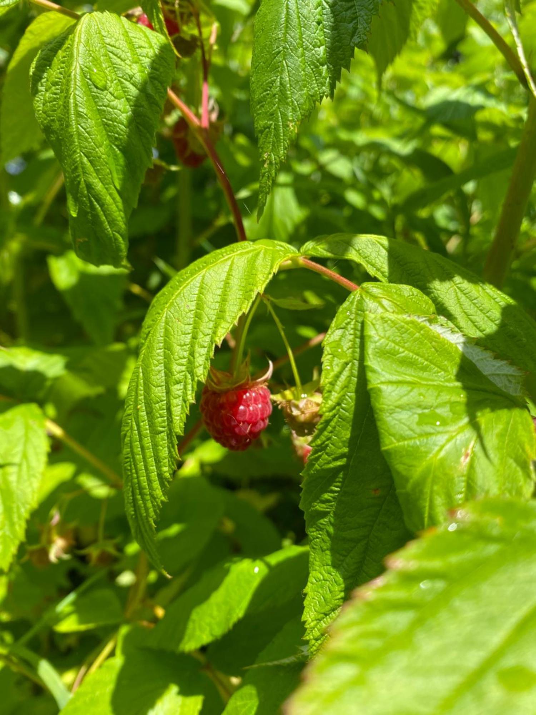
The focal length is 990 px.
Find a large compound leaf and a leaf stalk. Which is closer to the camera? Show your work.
Large compound leaf: pixel (346, 478), depth: about 18.8 cm
Leaf stalk: pixel (327, 273), depth: about 21.3 cm
Compare the depths: 18.8 < 21.3
Answer: large compound leaf
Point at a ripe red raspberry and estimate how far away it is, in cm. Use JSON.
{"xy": [236, 414], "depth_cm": 23.2}
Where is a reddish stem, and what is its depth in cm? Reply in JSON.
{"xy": [213, 159], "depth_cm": 23.5}
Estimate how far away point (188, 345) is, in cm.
20.3
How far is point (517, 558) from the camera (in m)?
0.158
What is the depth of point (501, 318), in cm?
21.1
